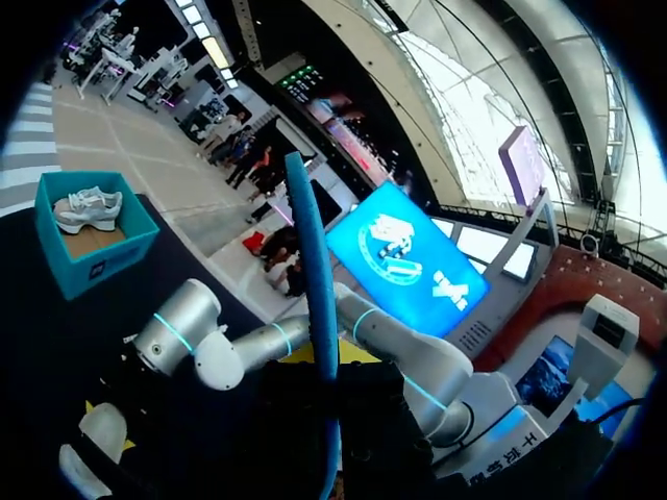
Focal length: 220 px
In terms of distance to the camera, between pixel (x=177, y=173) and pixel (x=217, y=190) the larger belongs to pixel (x=217, y=190).
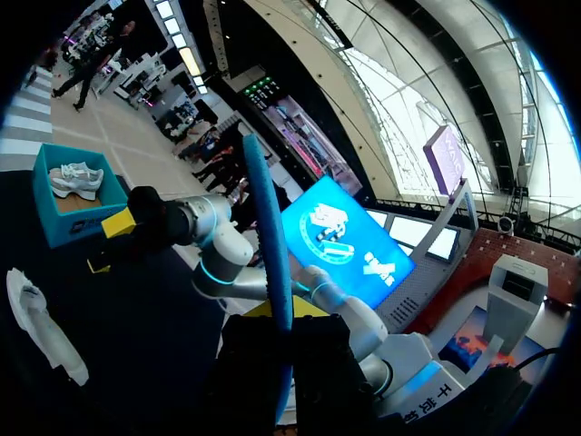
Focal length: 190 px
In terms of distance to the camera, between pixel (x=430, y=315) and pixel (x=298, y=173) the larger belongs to pixel (x=298, y=173).
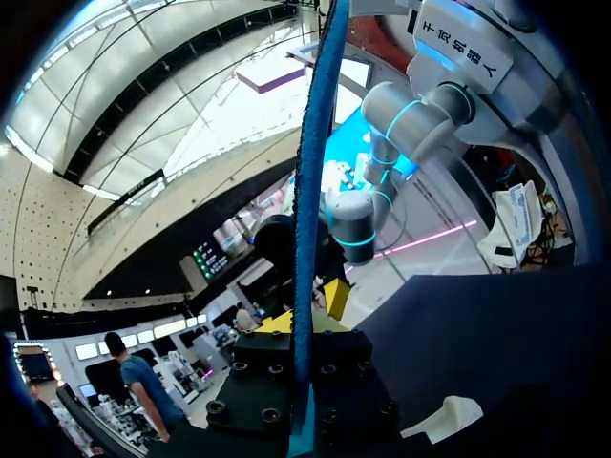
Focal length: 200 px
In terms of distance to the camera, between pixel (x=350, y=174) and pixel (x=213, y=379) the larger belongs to pixel (x=213, y=379).
